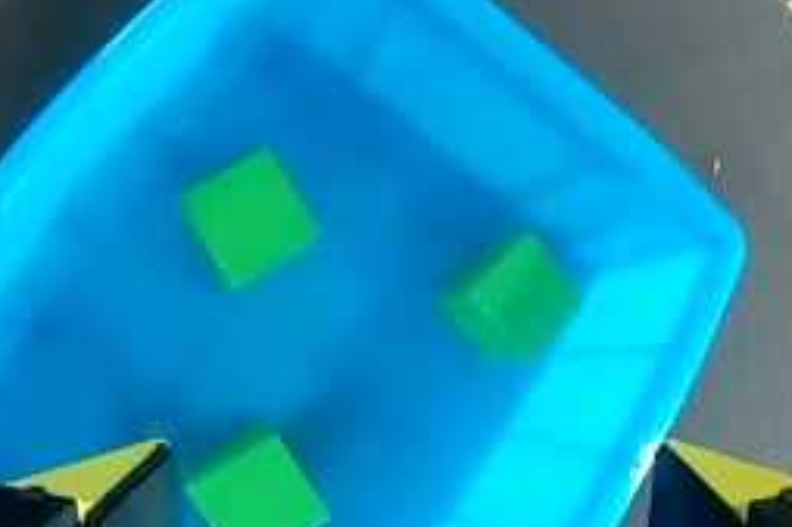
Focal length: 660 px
### Do you know how wide the green cube at pixel x=247, y=213 is? Tell me briefly.
0.029 metres, roughly.

